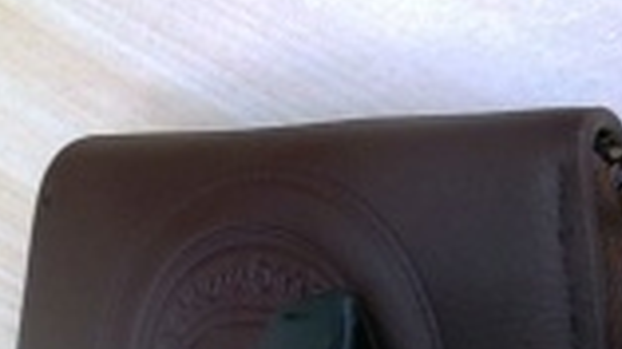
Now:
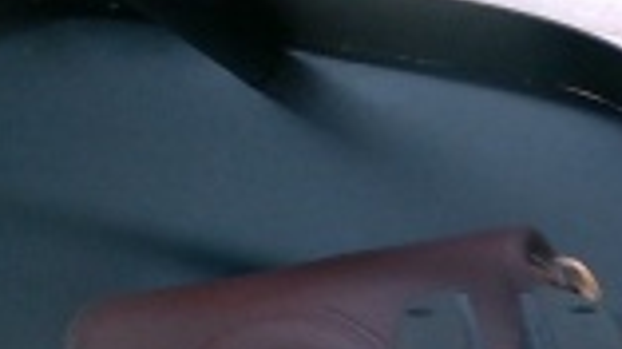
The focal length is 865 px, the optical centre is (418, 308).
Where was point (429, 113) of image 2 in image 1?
out of view
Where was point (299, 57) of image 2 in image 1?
out of view
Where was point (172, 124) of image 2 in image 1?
out of view
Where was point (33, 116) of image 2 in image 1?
out of view
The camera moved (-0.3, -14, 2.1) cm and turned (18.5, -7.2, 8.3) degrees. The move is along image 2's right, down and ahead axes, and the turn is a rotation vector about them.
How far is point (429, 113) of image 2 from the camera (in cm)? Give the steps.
Same point in image 1: out of view, so can't triangulate
Estimated depth ≈ 18.6 cm
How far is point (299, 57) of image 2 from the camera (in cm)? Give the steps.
Same point in image 1: out of view, so can't triangulate
Estimated depth ≈ 20.3 cm
